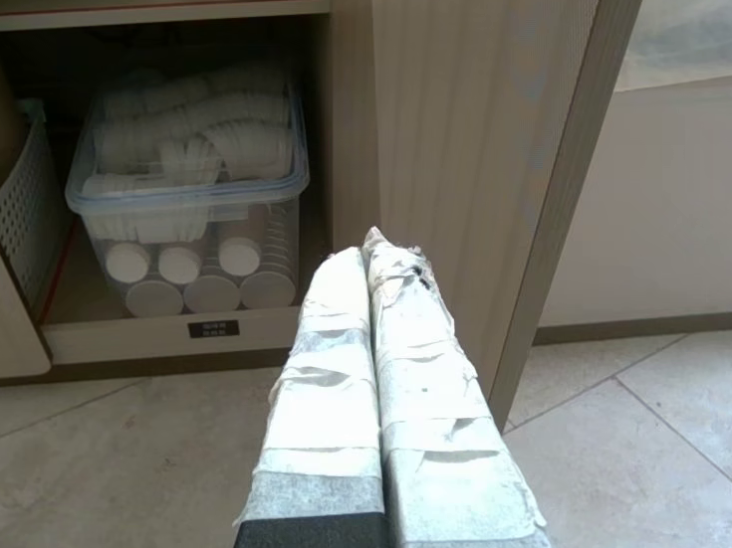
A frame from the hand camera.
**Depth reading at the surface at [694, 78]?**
About 722 millimeters.

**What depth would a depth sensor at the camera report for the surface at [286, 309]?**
About 877 millimeters.

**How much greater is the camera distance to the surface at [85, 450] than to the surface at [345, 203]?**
Close to 123 millimeters.

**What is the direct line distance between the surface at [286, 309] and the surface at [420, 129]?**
The distance is about 512 millimeters.

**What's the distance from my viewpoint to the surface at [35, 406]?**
Its depth is about 880 millimeters.

